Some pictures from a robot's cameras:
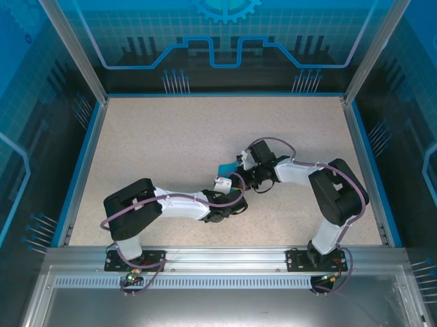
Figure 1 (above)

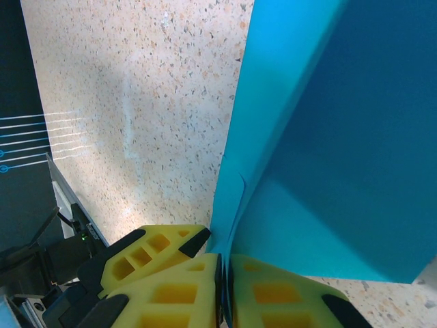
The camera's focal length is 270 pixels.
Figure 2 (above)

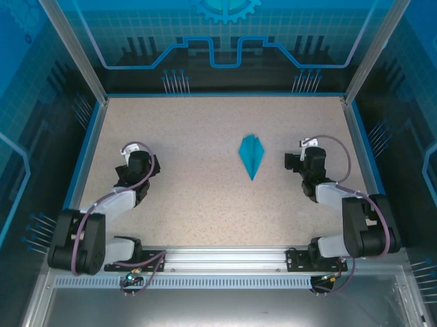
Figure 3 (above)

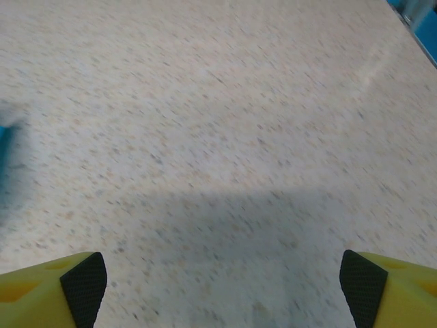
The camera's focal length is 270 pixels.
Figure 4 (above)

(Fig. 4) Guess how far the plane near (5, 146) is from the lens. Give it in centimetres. 20.3
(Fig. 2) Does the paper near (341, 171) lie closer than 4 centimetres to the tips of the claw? nope
